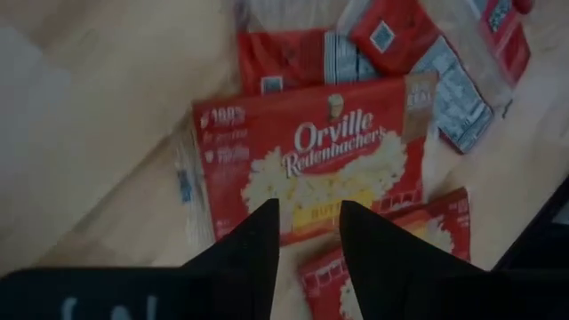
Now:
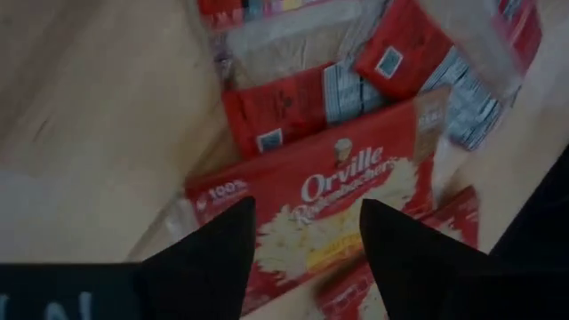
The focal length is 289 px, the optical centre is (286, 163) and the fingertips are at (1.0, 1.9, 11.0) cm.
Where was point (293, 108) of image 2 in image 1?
[295, 60]
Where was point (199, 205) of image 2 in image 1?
[202, 122]
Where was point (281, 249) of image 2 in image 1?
[269, 195]
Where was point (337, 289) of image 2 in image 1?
[320, 261]
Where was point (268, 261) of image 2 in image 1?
[255, 203]
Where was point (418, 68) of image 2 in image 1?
[408, 49]
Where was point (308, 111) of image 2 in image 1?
[308, 67]
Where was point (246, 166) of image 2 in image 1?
[248, 101]
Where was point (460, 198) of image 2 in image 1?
[451, 197]
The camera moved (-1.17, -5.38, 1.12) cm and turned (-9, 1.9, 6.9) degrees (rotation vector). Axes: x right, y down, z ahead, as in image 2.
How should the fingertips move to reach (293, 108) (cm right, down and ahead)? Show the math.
Same point in image 1: (295, 60)
Lens distortion: small
Corrected for the turn = (295, 60) rotated by (9, -1.9, -6.9) degrees = (270, 6)
Parallax in y = 6 - 108 = -102 px
Pixels from centre = 6 - 163 = -157 px
Depth = (focal length * move down - pixels from centre * move ahead) / parallax = (289 * (-5.38) - (-157) * 1.12) / (-102) = (-1554.82 - (-175.84)) / (-102) = -1378.98 / (-102) = 13.5 cm
Right of the camera = (x - centre x) * depth / focal length = (293 - 286) * 13.5 / 289 = 0.3 cm
Down from the camera = (y - centre y) * depth / focal length = (108 - 163) * 13.5 / 289 = -2.6 cm
Offset = (right, down, depth) - fingertips = (0.3, -2.6, 13.5) - (1.0, 1.9, 11.0) = (-0.7, -4.5, 2.5) cm
Between the fingers? no
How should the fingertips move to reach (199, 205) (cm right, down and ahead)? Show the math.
Same point in image 1: (202, 122)
Lens distortion: small
Corrected for the turn = (202, 122) rotated by (9, -1.9, -6.9) degrees = (181, 85)
Parallax in y = 85 - 205 = -120 px
Pixels from centre = 85 - 163 = -78 px
Depth = (focal length * move down - pixels from centre * move ahead) / parallax = (289 * (-5.38) - (-78) * 1.12) / (-120) = (-1554.82 - (-87.36)) / (-120) = -1467.46 / (-120) = 12.2 cm
Right of the camera = (x - centre x) * depth / focal length = (199 - 286) * 12.2 / 289 = -3.7 cm
Down from the camera = (y - centre y) * depth / focal length = (205 - 163) * 12.2 / 289 = 1.8 cm
Offset = (right, down, depth) - fingertips = (-3.7, 1.8, 12.2) - (1.0, 1.9, 11.0) = (-4.7, -0.1, 1.2) cm
Between the fingers? maybe
